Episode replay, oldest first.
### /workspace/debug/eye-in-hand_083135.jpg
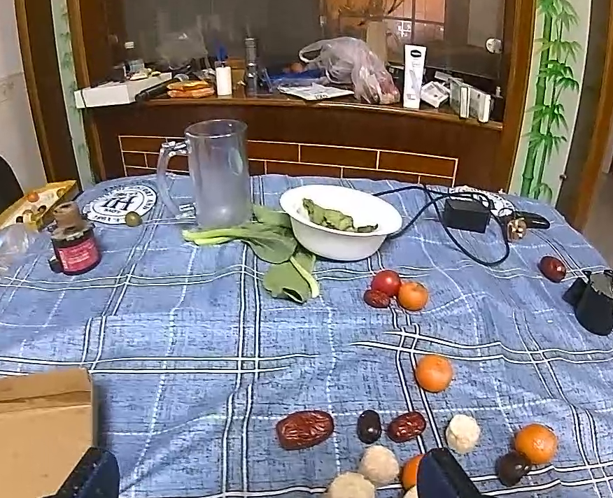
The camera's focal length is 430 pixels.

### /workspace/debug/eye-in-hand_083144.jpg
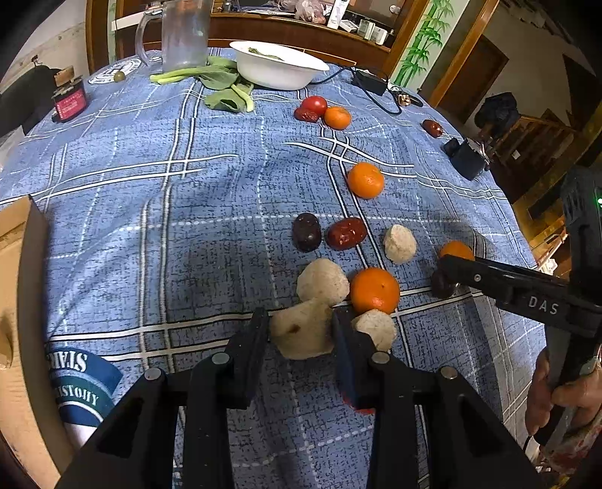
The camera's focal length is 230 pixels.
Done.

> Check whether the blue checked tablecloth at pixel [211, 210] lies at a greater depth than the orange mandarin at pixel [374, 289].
Yes
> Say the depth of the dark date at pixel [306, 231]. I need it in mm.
151 millimeters
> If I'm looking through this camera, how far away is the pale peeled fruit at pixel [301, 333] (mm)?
106 millimeters
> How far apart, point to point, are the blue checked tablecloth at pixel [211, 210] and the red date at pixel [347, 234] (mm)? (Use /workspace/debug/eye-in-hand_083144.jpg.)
97 millimeters
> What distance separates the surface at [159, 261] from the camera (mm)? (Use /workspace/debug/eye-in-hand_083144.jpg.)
128 millimeters
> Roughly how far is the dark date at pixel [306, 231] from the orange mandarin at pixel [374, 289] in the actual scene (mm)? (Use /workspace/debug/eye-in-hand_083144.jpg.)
57 millimeters
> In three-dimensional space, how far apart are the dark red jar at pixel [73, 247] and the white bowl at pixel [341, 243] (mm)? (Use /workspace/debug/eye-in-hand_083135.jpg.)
326 millimeters
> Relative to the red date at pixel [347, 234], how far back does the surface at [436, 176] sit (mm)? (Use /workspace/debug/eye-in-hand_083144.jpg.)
109 millimeters
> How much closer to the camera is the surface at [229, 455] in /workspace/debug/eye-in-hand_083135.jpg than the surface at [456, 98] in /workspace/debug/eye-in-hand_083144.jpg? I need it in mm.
2522 millimeters
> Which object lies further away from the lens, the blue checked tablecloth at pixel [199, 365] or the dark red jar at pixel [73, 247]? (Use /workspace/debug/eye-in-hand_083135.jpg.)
The dark red jar
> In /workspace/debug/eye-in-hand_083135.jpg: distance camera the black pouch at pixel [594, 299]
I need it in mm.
425 millimeters
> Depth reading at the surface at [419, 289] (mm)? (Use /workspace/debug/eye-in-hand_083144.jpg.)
169 millimeters
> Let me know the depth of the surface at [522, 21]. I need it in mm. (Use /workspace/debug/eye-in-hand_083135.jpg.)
826 millimeters
